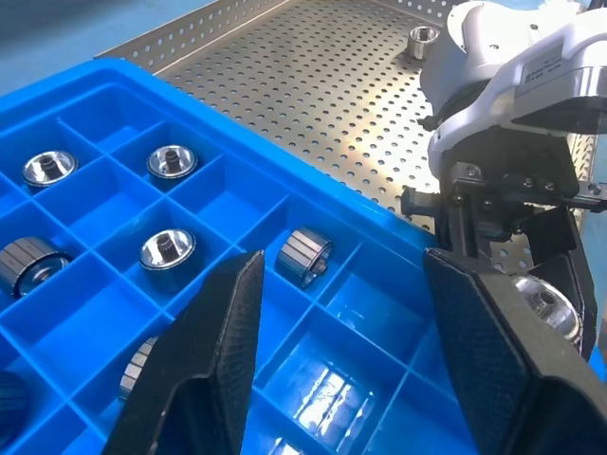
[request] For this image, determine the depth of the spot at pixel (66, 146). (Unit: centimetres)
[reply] 26.8 cm
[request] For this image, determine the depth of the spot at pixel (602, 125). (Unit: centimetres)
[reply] 13.2 cm
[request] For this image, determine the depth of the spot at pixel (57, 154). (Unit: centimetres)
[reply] 25.0 cm
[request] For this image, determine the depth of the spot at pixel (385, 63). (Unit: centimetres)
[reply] 43.4 cm
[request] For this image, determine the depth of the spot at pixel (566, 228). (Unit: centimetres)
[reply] 16.4 cm
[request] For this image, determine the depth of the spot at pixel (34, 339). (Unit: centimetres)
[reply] 19.1 cm
